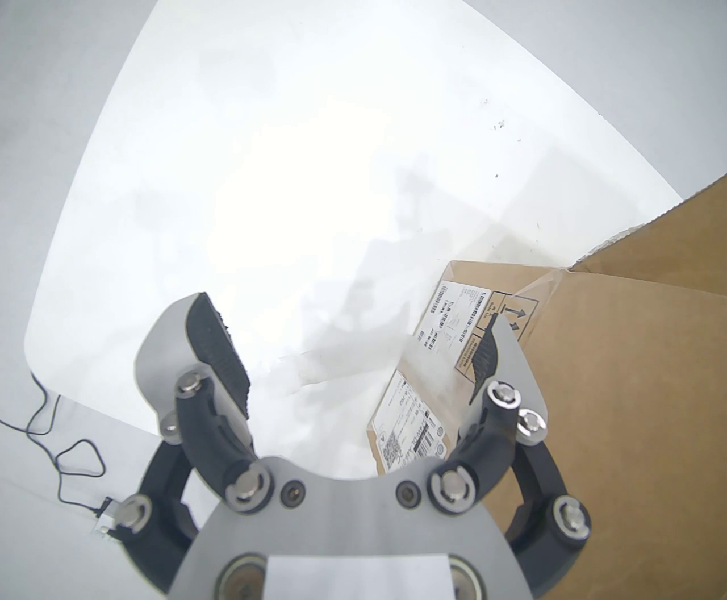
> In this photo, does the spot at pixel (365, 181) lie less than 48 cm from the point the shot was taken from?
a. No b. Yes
b
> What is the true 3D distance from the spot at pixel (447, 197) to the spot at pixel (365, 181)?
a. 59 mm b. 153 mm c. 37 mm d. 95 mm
d
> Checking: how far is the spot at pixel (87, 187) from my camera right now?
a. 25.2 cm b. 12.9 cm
a
